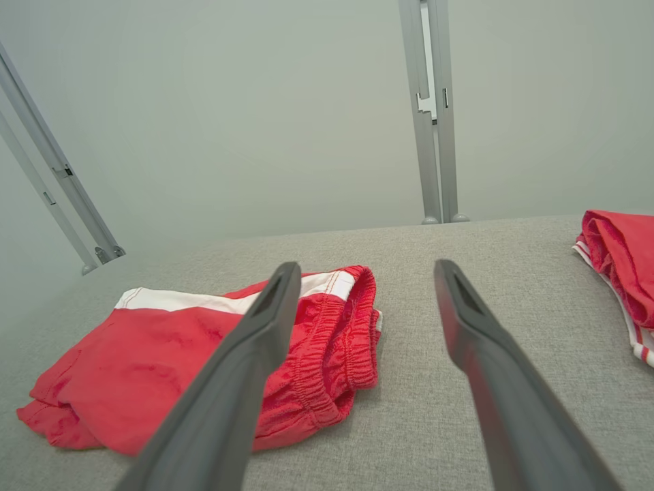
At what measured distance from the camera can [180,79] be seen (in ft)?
2.546

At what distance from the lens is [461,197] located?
28.15 inches

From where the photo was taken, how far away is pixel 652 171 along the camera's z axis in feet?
1.861

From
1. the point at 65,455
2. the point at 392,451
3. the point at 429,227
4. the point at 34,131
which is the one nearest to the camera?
the point at 392,451

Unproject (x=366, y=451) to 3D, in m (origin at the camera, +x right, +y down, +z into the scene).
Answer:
(0.025, 0.129, 0.208)

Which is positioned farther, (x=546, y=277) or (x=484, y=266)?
(x=484, y=266)

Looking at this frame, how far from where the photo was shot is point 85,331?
0.423 metres

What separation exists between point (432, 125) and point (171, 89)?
0.598m

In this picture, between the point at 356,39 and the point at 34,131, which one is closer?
the point at 356,39

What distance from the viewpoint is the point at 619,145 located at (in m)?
0.567

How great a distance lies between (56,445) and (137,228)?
892 millimetres

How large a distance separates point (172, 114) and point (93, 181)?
1.254 ft

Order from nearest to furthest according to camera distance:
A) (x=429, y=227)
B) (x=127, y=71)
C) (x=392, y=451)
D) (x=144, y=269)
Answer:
(x=392, y=451)
(x=429, y=227)
(x=144, y=269)
(x=127, y=71)

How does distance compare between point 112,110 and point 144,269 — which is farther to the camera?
point 112,110

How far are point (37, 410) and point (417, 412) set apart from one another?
0.328 meters

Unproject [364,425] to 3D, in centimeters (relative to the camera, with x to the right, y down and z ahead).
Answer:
(2.5, 12.0, 22.2)

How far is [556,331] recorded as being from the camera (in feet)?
0.791

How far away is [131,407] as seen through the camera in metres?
0.261

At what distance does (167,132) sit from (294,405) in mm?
838

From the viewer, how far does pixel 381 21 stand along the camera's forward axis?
596mm

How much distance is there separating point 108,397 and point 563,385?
0.334m

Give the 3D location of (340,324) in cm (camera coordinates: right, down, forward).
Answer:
(1.1, 5.9, 25.4)

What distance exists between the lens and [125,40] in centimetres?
76.9
